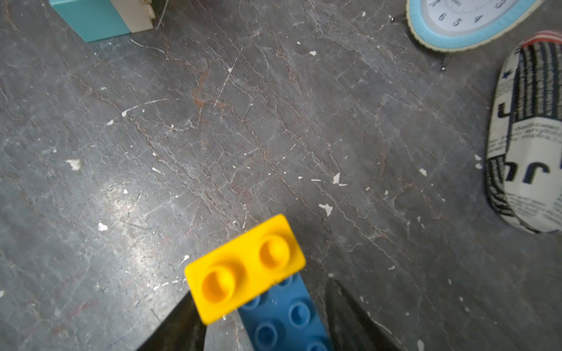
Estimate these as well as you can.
| range to the point at (233, 322) | 13.6 cm |
| depth to the point at (168, 77) | 16.8 cm |
| measured depth of the point at (459, 306) | 14.8 cm |
| the point at (418, 221) distance to camera | 15.9 cm |
| the point at (55, 120) depth | 15.5 cm |
| the point at (486, 292) depth estimate | 15.1 cm |
| the point at (131, 234) z distance from camera | 14.3 cm |
